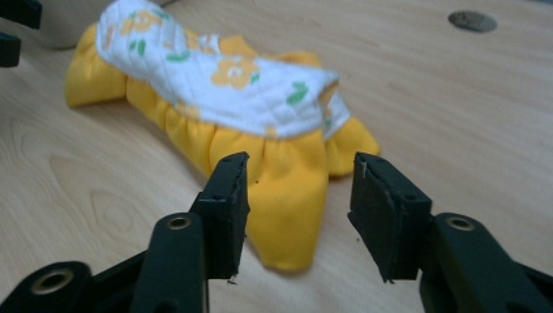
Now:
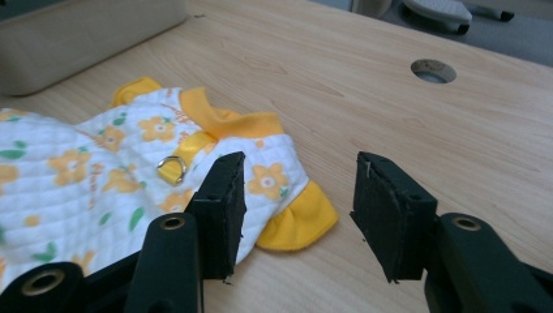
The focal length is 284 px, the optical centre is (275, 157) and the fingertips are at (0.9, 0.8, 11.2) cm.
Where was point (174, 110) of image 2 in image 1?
[214, 53]
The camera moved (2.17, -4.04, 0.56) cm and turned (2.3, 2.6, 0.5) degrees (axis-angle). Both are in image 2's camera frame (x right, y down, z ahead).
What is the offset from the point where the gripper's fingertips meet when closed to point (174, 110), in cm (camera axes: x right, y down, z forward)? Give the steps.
Same point in image 1: (214, 53)
Lens distortion: small
Without the rotation = (214, 53) rotated by (-2.3, -2.6, -0.5) degrees = (200, 65)
Parallax in y = 65 - 110 = -45 px
Pixels from centre = 65 - 157 = -92 px
Depth = (focal length * move down - pixels from centre * move ahead) / parallax = (284 * (-4.04) - (-92) * 0.56) / (-45) = (-1147.36 - (-51.52)) / (-45) = -1095.84 / (-45) = 24.4 cm
Right of the camera = (x - centre x) * depth / focal length = (174 - 275) * 24.4 / 284 = -8.7 cm
Down from the camera = (y - centre y) * depth / focal length = (110 - 157) * 24.4 / 284 = -4.0 cm
Offset = (right, down, depth) - fingertips = (-8.7, -4.0, 24.4) - (0.9, 0.8, 11.2) = (-9.6, -4.8, 13.2) cm
Is that point where the fingertips would close? no
